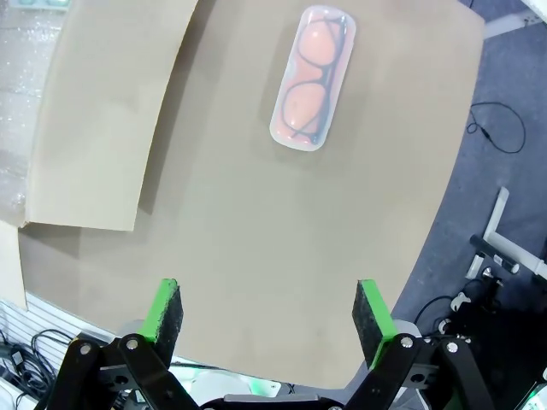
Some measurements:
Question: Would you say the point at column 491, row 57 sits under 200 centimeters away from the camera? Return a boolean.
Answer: True

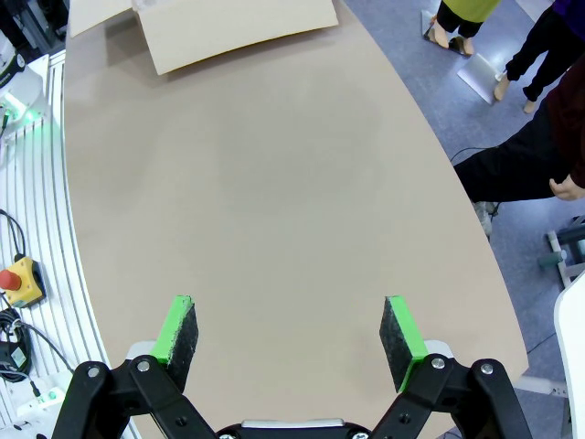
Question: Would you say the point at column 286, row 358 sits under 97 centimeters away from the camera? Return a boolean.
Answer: True

